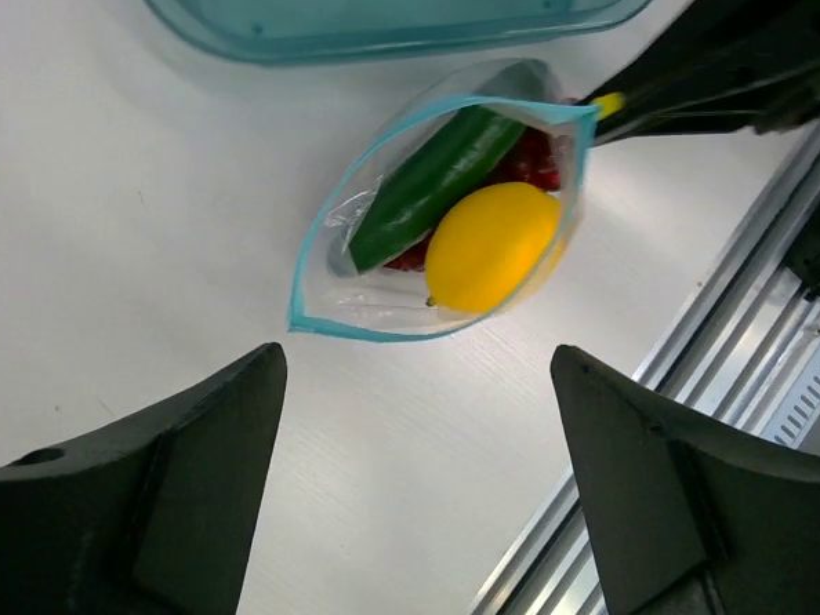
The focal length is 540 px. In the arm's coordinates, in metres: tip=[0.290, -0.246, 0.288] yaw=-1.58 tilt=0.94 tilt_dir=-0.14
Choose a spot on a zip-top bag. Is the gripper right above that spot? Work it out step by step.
Zip-top bag: at (401, 291)
Where the gripper would land: (363, 335)
Offset right in the picture: about 0.022 m
Offset up in the picture: about 0.031 m
Picture right, in the arm's axes = (cos(yaw), sin(yaw)) = (cos(-1.58), sin(-1.58)) = (-0.009, -1.000)
Picture up, in the arm's axes = (-sin(yaw), cos(yaw)) = (1.000, -0.009)
Move = offset right * picture right + offset up * picture up = 0.022 * (-0.009, -1.000) + 0.031 * (1.000, -0.009) = (0.031, -0.022) m
Target = tip + move = (0.290, -0.246) + (0.031, -0.022) = (0.321, -0.268) m
Length of the move = sqrt(0.031^2 + (-0.022)^2) = 0.038 m
Lined up (within 0.02 m)? 0.038 >= 0.02, so no
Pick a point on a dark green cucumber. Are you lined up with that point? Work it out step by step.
Dark green cucumber: at (435, 184)
Where the gripper would land: (363, 335)
Offset right in the picture: about 0.029 m
Offset up in the picture: about 0.086 m
Picture right, in the arm's axes = (cos(yaw), sin(yaw)) = (cos(-1.58), sin(-1.58)) = (-0.009, -1.000)
Picture up, in the arm's axes = (-sin(yaw), cos(yaw)) = (1.000, -0.009)
Move = offset right * picture right + offset up * picture up = 0.029 * (-0.009, -1.000) + 0.086 * (1.000, -0.009) = (0.086, -0.030) m
Target = tip + move = (0.290, -0.246) + (0.086, -0.030) = (0.376, -0.276) m
Length of the move = sqrt(0.086^2 + (-0.030)^2) = 0.091 m
Lined up (within 0.02 m)? 0.091 >= 0.02, so no
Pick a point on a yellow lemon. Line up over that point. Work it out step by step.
Yellow lemon: at (492, 246)
Where the gripper would land: (363, 335)
Offset right in the picture: about 0.059 m
Offset up in the picture: about 0.052 m
Picture right, in the arm's axes = (cos(yaw), sin(yaw)) = (cos(-1.58), sin(-1.58)) = (-0.009, -1.000)
Picture up, in the arm's axes = (-sin(yaw), cos(yaw)) = (1.000, -0.009)
Move = offset right * picture right + offset up * picture up = 0.059 * (-0.009, -1.000) + 0.052 * (1.000, -0.009) = (0.051, -0.059) m
Target = tip + move = (0.290, -0.246) + (0.051, -0.059) = (0.341, -0.305) m
Length of the move = sqrt(0.051^2 + (-0.059)^2) = 0.078 m
Lined up before moving (within 0.02 m)? 0.078 >= 0.02, so no
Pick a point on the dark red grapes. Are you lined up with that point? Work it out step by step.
Dark red grapes: at (539, 167)
Where the gripper would land: (363, 335)
Offset right in the picture: about 0.086 m
Offset up in the picture: about 0.098 m
Picture right, in the arm's axes = (cos(yaw), sin(yaw)) = (cos(-1.58), sin(-1.58)) = (-0.009, -1.000)
Picture up, in the arm's axes = (-sin(yaw), cos(yaw)) = (1.000, -0.009)
Move = offset right * picture right + offset up * picture up = 0.086 * (-0.009, -1.000) + 0.098 * (1.000, -0.009) = (0.097, -0.087) m
Target = tip + move = (0.290, -0.246) + (0.097, -0.087) = (0.387, -0.333) m
Length of the move = sqrt(0.097^2 + (-0.087)^2) = 0.130 m
Lined up (within 0.02 m)? 0.130 >= 0.02, so no
